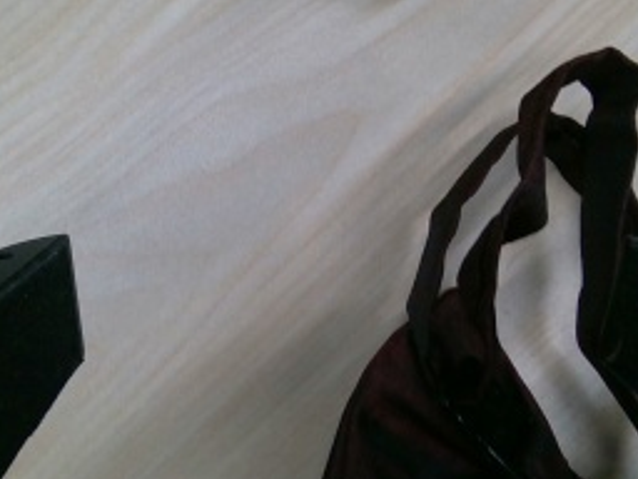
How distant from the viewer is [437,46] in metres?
0.156

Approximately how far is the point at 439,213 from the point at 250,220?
0.051 metres

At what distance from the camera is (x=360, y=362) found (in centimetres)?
14.3

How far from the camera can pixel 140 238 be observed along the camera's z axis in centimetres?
14.6

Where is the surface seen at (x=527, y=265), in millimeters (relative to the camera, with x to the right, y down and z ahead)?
(56, 7, 148)

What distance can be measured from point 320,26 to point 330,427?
11.1 cm

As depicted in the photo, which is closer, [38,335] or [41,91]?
[38,335]

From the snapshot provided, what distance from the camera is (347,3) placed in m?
0.157

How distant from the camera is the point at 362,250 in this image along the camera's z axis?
0.483 ft

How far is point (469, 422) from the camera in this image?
0.127m

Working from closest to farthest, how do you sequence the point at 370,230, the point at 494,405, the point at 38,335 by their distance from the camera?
the point at 38,335 → the point at 494,405 → the point at 370,230

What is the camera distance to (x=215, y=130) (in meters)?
0.151

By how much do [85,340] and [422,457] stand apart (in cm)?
9.1

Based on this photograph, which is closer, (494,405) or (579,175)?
(494,405)

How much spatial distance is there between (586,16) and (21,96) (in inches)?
6.43

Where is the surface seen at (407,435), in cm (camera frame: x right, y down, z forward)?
(2.1, 4.7, 12.8)

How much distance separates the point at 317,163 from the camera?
0.494ft

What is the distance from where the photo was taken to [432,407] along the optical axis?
127 millimetres

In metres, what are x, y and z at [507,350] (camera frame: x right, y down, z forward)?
(0.050, 0.030, 0.144)

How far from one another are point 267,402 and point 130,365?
0.038 m

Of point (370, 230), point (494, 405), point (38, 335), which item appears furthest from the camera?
point (370, 230)

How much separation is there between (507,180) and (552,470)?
0.244ft
